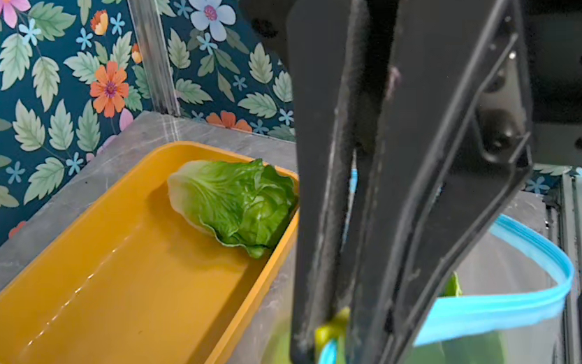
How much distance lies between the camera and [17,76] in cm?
65.9

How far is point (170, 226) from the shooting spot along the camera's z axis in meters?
0.68

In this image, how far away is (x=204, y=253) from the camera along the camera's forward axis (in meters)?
0.64

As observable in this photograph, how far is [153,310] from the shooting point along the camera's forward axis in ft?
1.90

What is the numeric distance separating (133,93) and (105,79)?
7.2 cm

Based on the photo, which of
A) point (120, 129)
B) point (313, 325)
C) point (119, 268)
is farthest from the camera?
point (120, 129)

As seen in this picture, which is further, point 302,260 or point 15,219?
point 15,219

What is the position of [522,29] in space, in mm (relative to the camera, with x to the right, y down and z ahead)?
(50, -31, 96)

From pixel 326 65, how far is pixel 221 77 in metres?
0.79

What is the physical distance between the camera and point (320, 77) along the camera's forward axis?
0.10 metres

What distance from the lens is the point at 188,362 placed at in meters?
0.53

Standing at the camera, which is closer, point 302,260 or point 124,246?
point 302,260

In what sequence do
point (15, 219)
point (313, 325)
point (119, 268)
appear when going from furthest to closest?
point (15, 219) → point (119, 268) → point (313, 325)

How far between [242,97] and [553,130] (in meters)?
0.78

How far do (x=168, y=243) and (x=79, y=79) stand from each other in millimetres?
293

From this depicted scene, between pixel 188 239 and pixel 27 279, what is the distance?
0.19 meters

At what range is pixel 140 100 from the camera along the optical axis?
89.0 centimetres

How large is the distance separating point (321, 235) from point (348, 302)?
15mm

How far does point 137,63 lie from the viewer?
2.824ft

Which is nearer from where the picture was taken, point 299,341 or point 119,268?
point 299,341

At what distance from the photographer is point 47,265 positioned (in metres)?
0.56

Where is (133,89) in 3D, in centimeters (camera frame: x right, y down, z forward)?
(-27.9, -15.7, 86.4)

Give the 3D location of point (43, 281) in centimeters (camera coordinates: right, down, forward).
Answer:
(-27.6, 10.5, 55.5)
